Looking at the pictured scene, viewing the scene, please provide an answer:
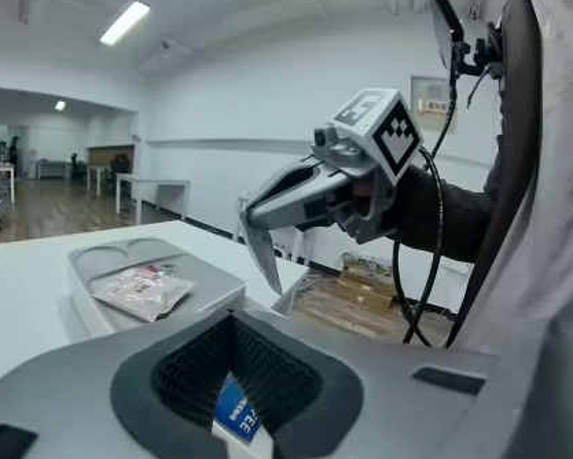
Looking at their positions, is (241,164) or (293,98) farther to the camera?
(241,164)

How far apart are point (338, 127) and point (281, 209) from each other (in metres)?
0.105

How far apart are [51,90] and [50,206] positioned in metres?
2.119

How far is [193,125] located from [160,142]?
3.598 ft

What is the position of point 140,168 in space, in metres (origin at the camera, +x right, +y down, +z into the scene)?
(-3.127, -1.325, 3.670)

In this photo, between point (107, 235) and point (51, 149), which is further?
point (51, 149)

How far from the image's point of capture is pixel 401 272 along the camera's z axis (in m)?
2.139

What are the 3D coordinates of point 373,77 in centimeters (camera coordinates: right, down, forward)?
(98.8, -152.6, 186.9)

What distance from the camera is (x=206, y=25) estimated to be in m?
2.012

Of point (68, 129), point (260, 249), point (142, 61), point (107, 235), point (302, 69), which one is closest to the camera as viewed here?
point (260, 249)

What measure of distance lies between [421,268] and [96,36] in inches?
229.41

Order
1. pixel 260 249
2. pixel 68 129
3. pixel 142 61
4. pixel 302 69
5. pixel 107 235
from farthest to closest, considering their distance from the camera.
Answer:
pixel 68 129 → pixel 142 61 → pixel 302 69 → pixel 107 235 → pixel 260 249

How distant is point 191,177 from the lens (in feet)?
10.326

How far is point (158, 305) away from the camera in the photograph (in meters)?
0.197

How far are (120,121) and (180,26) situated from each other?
10.831ft

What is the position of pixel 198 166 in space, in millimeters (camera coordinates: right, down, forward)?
(-1397, -1019, 3060)

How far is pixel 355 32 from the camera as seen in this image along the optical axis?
178.6 cm

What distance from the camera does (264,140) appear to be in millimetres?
2532

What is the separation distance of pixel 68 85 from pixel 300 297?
15.874 feet

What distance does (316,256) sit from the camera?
2.509m

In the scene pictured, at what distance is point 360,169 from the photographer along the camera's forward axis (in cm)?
18.4

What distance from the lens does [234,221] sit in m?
2.936
